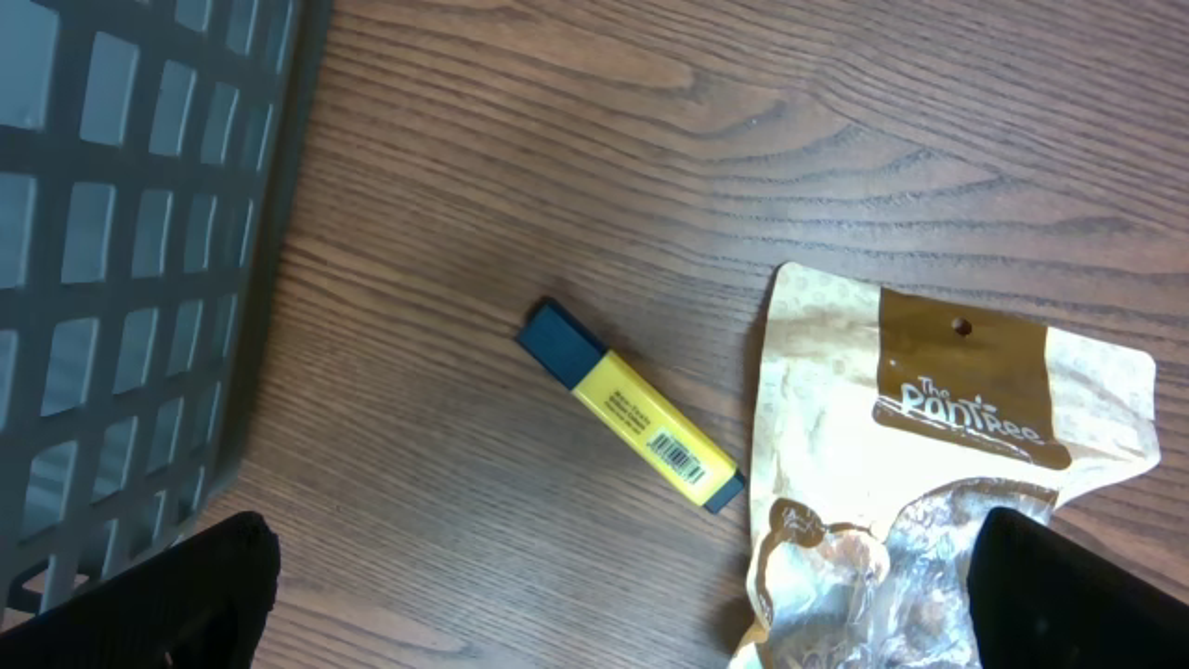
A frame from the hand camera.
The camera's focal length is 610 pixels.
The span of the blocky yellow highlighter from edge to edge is 2.4 centimetres.
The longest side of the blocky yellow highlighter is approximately 11.4 centimetres.
